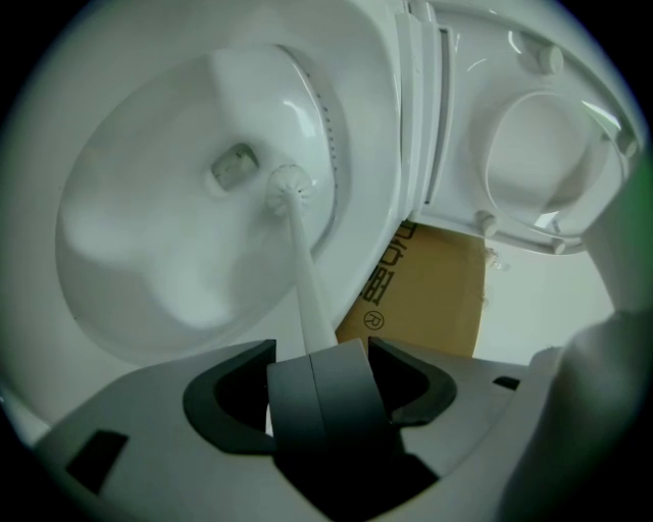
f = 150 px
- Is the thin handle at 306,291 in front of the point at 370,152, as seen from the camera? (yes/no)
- Yes.
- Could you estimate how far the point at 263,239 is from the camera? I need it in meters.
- 0.280 meters.
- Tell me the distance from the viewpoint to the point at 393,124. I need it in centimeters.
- 14.9 centimeters.
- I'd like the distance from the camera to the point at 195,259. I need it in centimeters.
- 20.4 centimeters.
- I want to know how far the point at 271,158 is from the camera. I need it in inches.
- 10.1 inches.
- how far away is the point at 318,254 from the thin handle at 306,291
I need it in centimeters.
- 15.3 centimeters.
